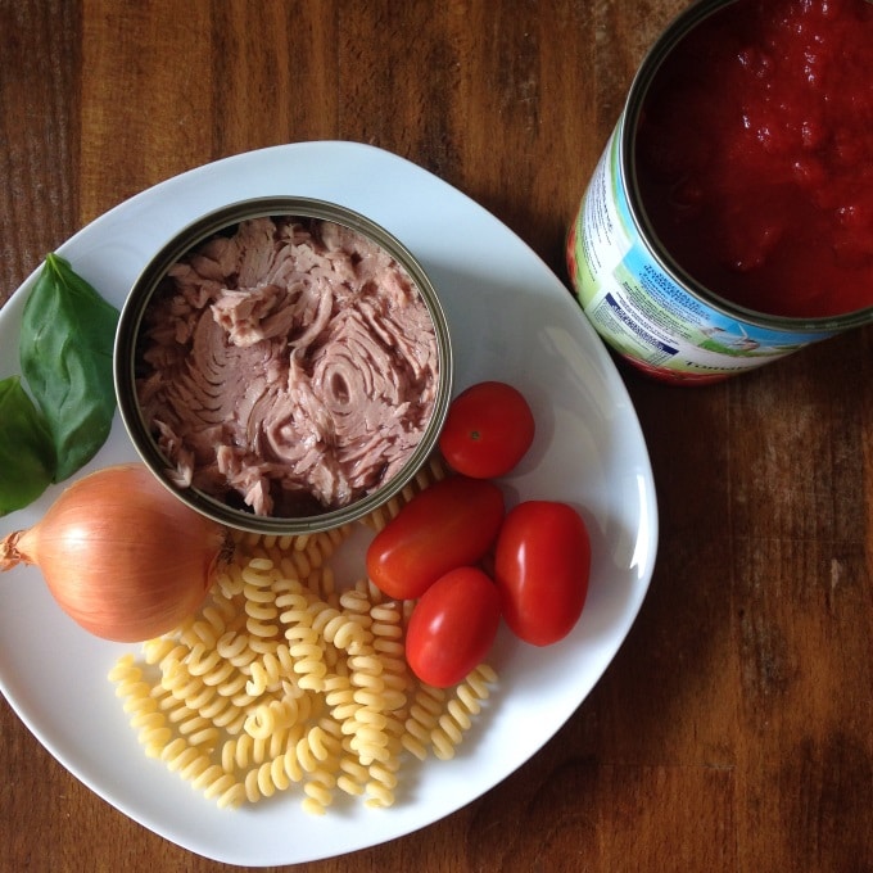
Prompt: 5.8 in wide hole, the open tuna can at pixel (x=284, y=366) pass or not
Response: Yes

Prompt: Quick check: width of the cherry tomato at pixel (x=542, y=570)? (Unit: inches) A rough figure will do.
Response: Approximately 1 in.

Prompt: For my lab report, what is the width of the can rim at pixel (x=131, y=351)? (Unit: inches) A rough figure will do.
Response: About 3 in, judging by the image.

